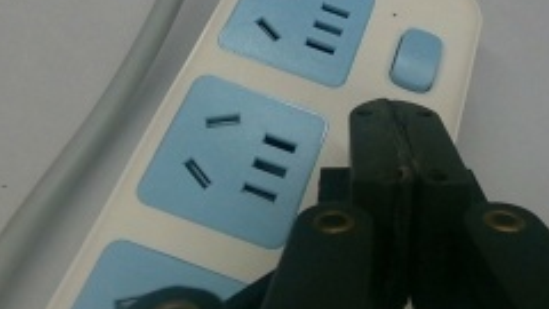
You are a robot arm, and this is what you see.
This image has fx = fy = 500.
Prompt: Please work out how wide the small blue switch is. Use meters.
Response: about 0.011 meters

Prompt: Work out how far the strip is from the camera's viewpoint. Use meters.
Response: about 0.117 meters

